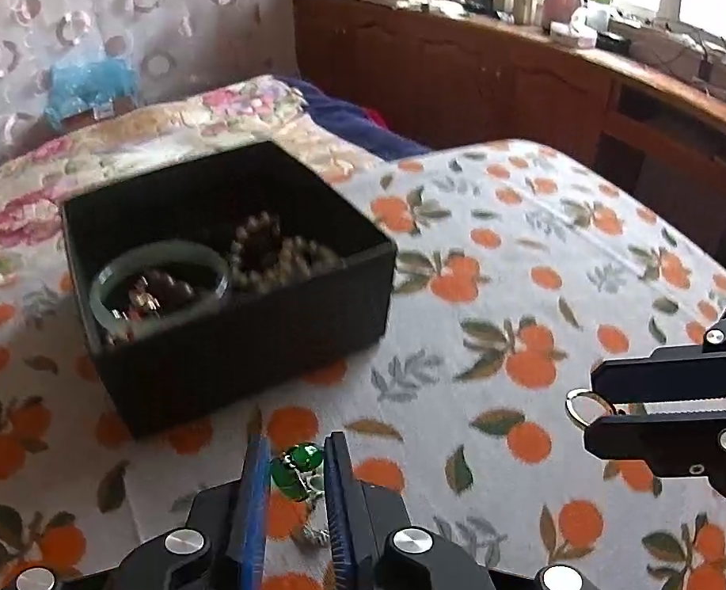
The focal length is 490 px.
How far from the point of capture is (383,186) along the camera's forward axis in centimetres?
35.0

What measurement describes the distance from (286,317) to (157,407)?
0.06 metres

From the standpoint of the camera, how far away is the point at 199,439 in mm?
186

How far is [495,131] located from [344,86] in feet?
2.63

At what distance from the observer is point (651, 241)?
1.094 ft

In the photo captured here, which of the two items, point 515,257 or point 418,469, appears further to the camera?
point 515,257

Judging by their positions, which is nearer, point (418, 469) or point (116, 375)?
point (116, 375)

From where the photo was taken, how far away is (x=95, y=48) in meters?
1.57

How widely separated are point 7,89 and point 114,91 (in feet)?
1.50

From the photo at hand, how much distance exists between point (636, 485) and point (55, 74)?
211.5 cm

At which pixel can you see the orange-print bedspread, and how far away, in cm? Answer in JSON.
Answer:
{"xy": [497, 232], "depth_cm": 31.6}

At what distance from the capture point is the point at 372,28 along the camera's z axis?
1.69 meters

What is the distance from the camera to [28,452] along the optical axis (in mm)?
169

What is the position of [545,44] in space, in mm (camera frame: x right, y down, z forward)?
(539, -710, 1190)

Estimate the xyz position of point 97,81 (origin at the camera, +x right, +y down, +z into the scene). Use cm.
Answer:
(-100.4, -86.5, 157.2)

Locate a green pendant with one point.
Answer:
(302, 461)

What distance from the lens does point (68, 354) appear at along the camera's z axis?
213mm

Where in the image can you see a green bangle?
(161, 283)

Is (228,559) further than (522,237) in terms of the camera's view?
No

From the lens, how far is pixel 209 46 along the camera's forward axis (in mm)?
1822

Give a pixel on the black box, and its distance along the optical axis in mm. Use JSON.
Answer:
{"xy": [252, 359], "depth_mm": 190}
